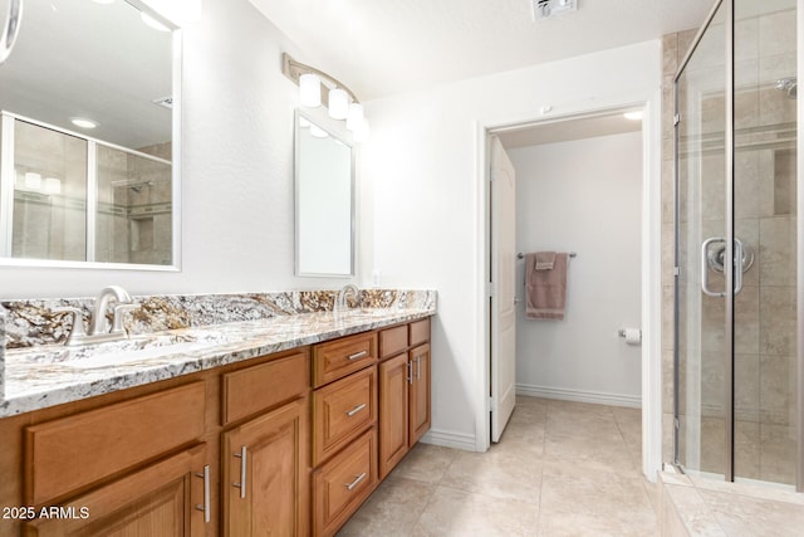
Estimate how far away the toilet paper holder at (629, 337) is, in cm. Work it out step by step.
Edge pixels: (618, 336), (641, 336)
Physical size ~ 18.9 cm
Apparent size = 641 - 618 = 23 px
Focal length ~ 380 px
Distance from the camera = focal length * physical size / apparent size = 380 * 18.9 / 23 = 312.3 cm
